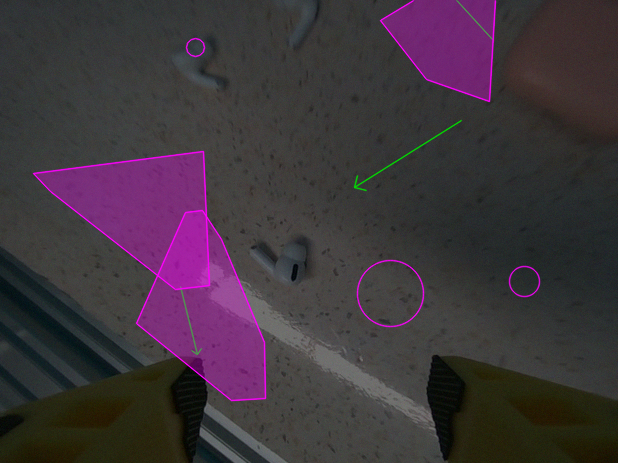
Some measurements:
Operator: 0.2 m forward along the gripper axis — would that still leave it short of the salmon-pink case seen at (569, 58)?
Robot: No.
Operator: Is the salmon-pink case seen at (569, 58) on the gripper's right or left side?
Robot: The answer is right.
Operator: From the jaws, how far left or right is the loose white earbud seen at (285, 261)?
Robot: Just about 0.014 m left.
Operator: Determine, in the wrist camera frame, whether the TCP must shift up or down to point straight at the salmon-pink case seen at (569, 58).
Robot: It has to go up to point at the salmon-pink case seen at (569, 58).
